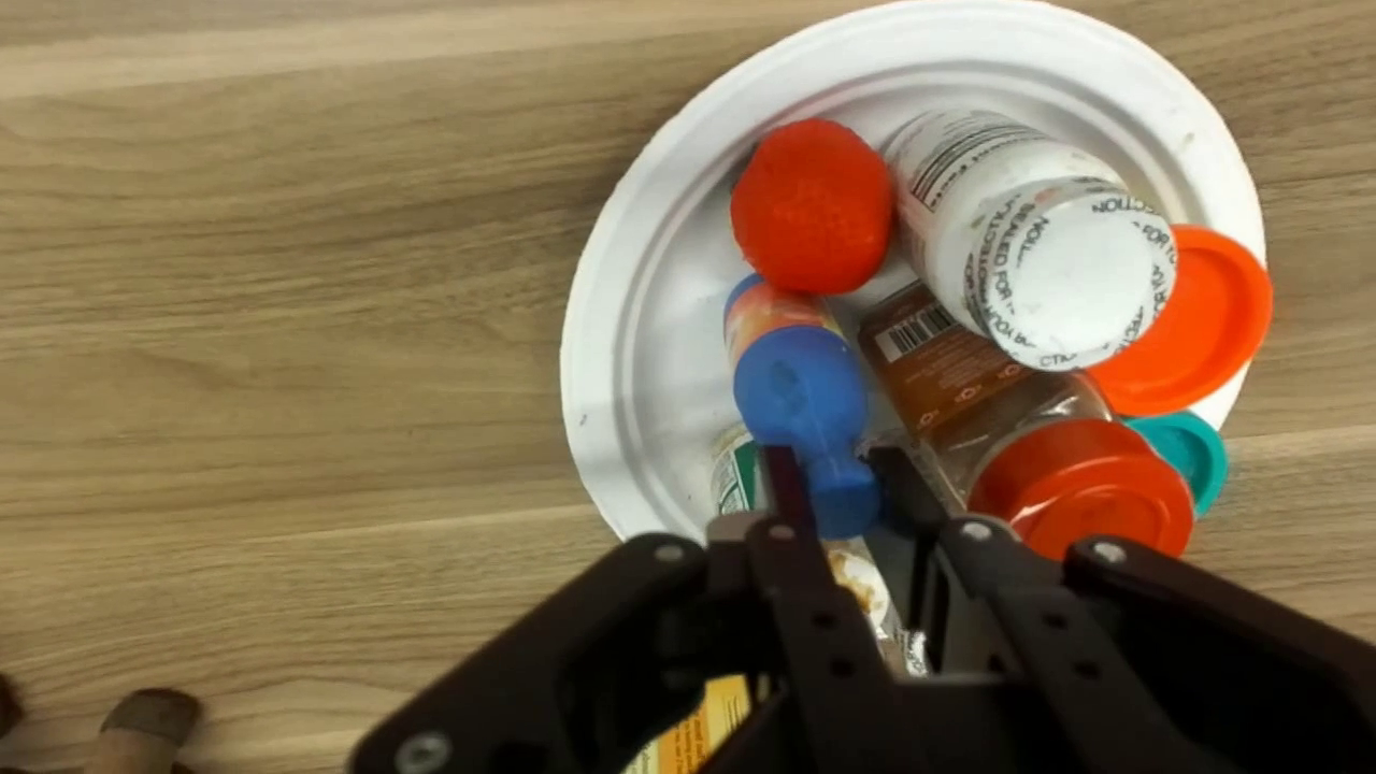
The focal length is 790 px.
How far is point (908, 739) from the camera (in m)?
0.076
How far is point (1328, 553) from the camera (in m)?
0.322
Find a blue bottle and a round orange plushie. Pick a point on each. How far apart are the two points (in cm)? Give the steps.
Blue bottle: at (801, 388), depth ≈ 18.1 cm
Round orange plushie: at (813, 208), depth ≈ 19.6 cm
Gap in the image plane ≈ 4.5 cm
Depth gap = 19.6 - 18.1 = 1.5 cm
Total distance = √(gap in the image plane² + depth gap²) = √(4.5² + 1.5²) = 4.7 cm
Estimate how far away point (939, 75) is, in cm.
20.7
